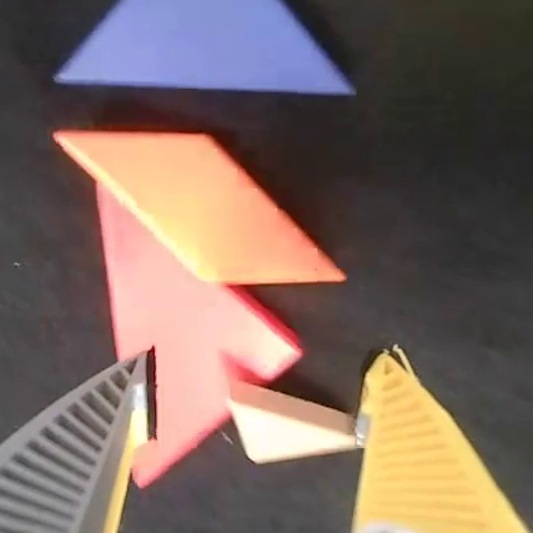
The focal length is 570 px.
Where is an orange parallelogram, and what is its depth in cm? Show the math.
Position in the image: (197, 207)
Edge pixels: (164, 243), (238, 165)
Size in the image = √((238 − 164)² + (243 − 165)²) = 108 px
Real size ≈ 2.6 cm
Distance = focal length × real size / size in the image = 570 × 2.6 / 108 = 13.7 cm
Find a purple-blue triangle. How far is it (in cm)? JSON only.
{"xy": [205, 40], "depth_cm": 12.5}
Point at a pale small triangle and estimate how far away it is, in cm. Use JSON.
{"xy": [291, 426], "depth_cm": 15.1}
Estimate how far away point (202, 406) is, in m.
0.163
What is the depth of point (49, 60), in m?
0.131
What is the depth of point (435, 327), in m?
0.145
